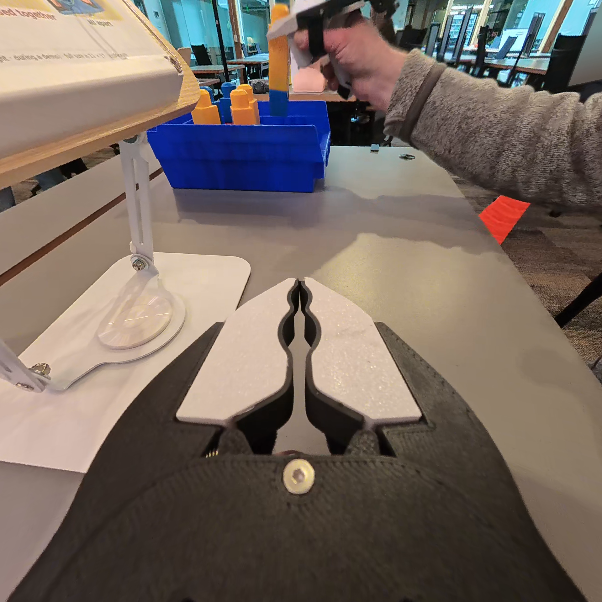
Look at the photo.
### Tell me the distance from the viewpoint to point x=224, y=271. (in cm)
Around 29.1 centimetres

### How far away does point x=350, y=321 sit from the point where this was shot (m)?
Around 0.095 metres

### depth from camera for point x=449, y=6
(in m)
Around 4.624 metres

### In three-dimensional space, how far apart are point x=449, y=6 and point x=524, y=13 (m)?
Around 1.273 metres

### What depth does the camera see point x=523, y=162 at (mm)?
Around 328 millimetres

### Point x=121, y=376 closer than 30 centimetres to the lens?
Yes

